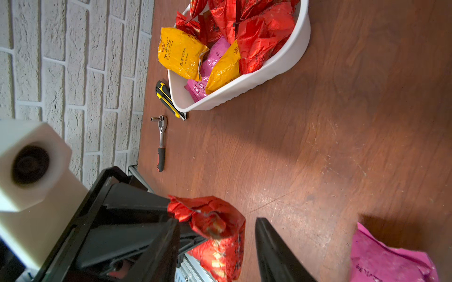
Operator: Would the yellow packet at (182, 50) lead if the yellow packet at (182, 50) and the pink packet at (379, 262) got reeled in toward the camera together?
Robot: no
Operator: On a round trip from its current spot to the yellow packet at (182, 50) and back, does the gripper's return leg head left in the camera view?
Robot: no
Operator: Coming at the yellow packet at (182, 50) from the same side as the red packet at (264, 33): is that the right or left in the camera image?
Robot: right
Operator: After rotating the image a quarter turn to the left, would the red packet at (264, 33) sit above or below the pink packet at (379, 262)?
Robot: below
